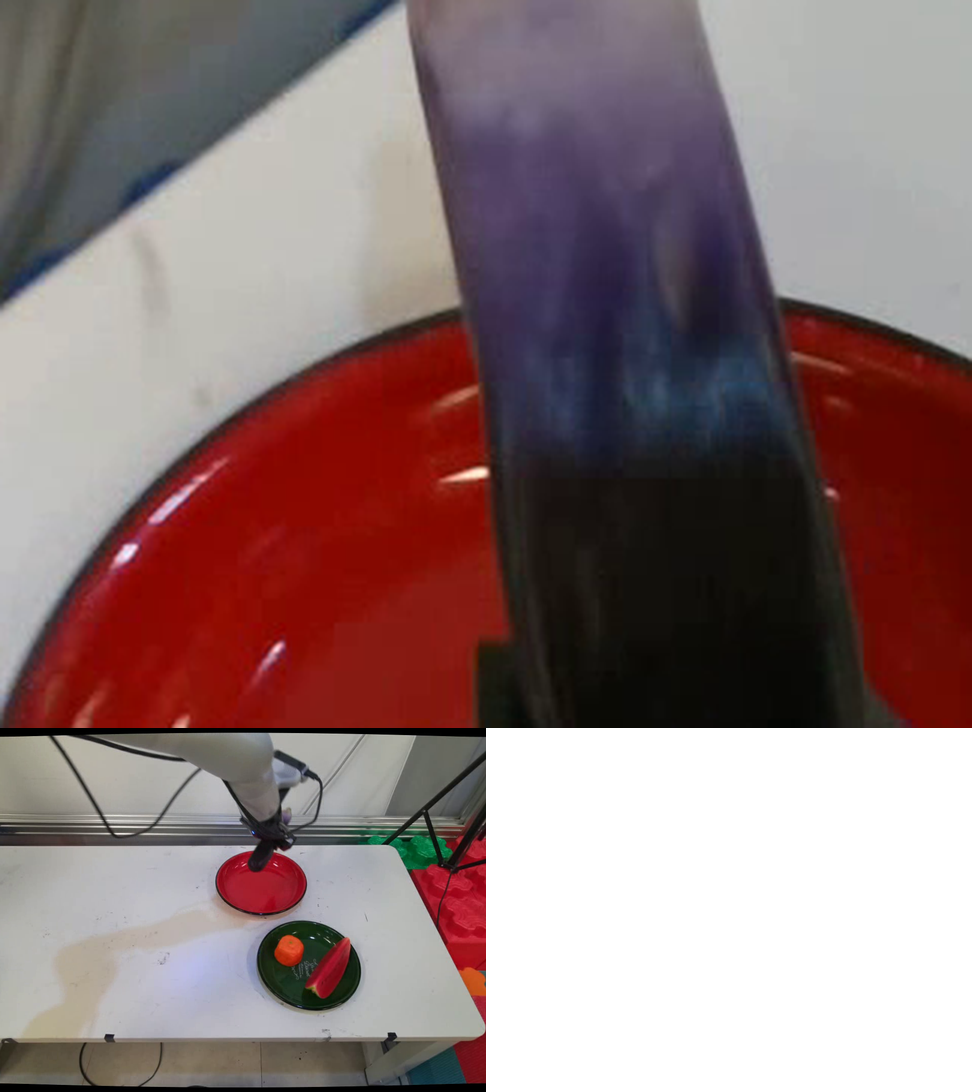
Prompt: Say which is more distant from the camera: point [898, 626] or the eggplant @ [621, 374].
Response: Point [898, 626]

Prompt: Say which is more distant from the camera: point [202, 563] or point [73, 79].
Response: Point [73, 79]

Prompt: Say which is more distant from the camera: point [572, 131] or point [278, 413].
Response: Point [278, 413]

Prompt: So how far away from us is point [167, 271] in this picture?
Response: 38.8 centimetres

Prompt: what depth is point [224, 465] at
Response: 33.9 centimetres

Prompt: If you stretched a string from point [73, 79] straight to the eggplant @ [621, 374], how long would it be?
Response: 51.6 centimetres

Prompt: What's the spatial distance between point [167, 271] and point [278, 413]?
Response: 6.4 centimetres

